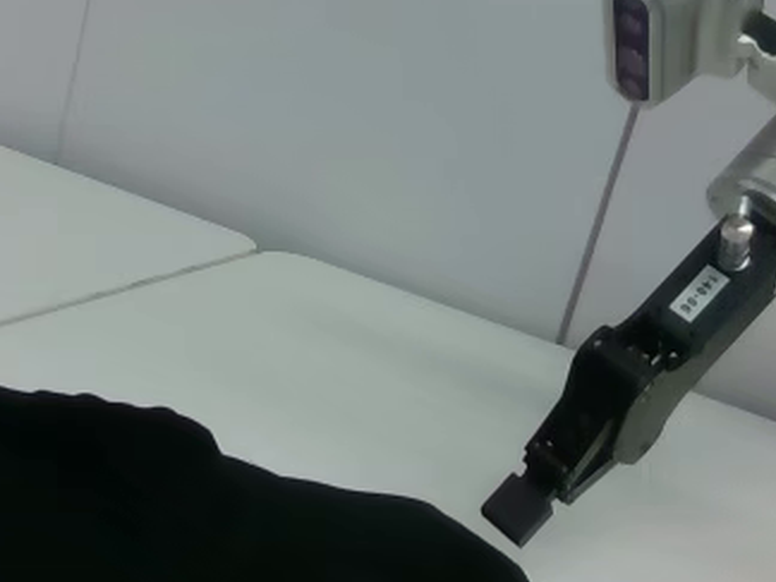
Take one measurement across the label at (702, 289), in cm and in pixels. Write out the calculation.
True size ≈ 2.2 cm
Opposite edges: (680, 314), (719, 272)
Size in pixels = √((719 − 680)² + (314 − 272)²) = 57 px
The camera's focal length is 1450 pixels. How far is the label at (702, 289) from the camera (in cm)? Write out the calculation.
Depth = focal length × true size ÷ size in pixels = 1450 × 2.2 ÷ 57 = 56.0 cm
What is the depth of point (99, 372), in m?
0.65
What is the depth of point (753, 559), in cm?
62.6
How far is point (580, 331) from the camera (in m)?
0.89
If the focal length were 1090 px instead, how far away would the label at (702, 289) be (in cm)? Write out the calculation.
Depth = focal length × true size ÷ size in pixels = 1090 × 2.2 ÷ 57 = 42.1 cm
